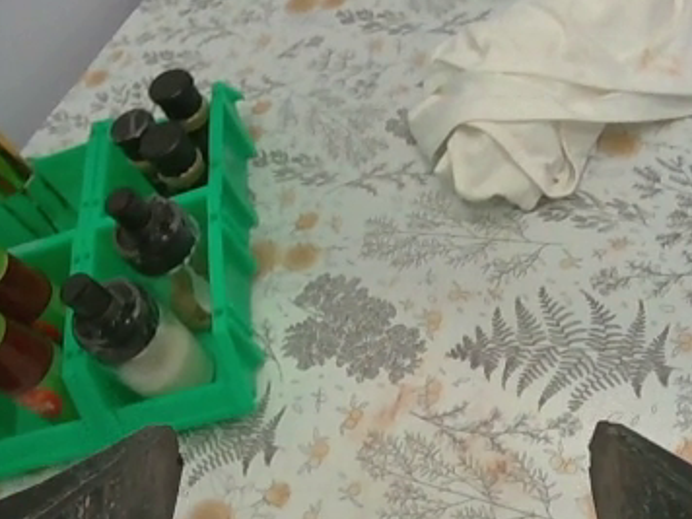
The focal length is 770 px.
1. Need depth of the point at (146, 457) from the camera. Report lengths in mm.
129 mm
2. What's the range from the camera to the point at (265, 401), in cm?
59 cm
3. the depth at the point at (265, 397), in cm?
59 cm
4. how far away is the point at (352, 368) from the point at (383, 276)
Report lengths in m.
0.08 m
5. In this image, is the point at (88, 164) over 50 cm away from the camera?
Yes
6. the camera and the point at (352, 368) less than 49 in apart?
Yes
